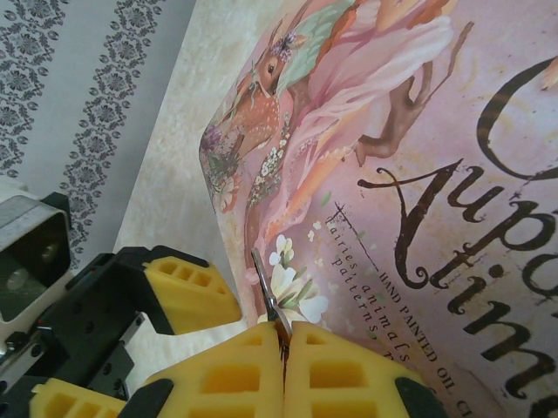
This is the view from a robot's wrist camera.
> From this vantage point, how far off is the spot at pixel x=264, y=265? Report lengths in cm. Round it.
~13 cm
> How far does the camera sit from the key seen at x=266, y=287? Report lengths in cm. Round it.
~12 cm
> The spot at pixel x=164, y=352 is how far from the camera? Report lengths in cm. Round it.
~37 cm
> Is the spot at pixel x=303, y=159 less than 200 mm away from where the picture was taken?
yes
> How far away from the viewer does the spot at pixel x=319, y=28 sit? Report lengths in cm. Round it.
~13 cm
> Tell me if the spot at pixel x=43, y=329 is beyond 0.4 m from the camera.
no
